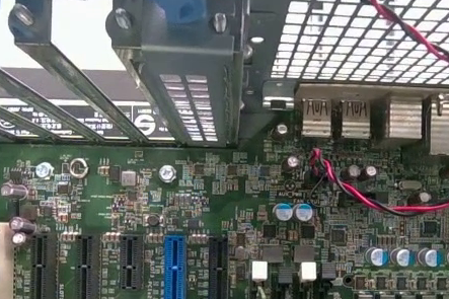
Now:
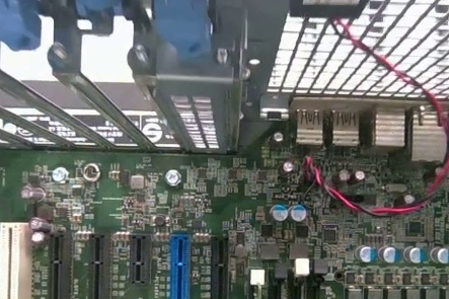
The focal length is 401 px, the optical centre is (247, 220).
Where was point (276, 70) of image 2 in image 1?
[281, 50]
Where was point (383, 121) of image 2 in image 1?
[398, 111]
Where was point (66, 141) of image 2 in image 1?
[51, 133]
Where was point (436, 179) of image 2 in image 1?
out of view
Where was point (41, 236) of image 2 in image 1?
[22, 237]
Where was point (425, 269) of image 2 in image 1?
[441, 273]
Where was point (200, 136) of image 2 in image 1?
[196, 126]
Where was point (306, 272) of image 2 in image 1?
[313, 276]
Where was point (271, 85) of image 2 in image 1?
[275, 70]
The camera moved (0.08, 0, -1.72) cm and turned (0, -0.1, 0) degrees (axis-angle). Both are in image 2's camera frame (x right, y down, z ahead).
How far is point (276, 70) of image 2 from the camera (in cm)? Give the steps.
Same point in image 1: (281, 50)
Lens distortion: small
Corrected for the turn = (281, 50) rotated by (0, 0.1, 0) degrees = (282, 50)
Parallax in y = 50 - 70 = -20 px
Pixels from centre = 50 - 220 = -170 px
Depth = (focal length * move down - pixels from centre * move ahead) / parallax = (401 * 0 - (-170) * (-1.72)) / (-20) = (0 - 292.4) / (-20) = -292.4 / (-20) = 14.6 cm
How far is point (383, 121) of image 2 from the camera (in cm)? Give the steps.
Same point in image 1: (398, 111)
Lens distortion: small
Corrected for the turn = (398, 111) rotated by (0, 0.1, 0) degrees = (399, 111)
Parallax in x = 399 - 383 = 16 px
Pixels from centre = 399 - 247 = 152 px
Depth = (focal length * move right - pixels from centre * move ahead) / parallax = (401 * 0.08 - 152 * (-1.72)) / 16 = (32.08 - (-261.44)) / 16 = 293.52 / 16 = 18.3 cm
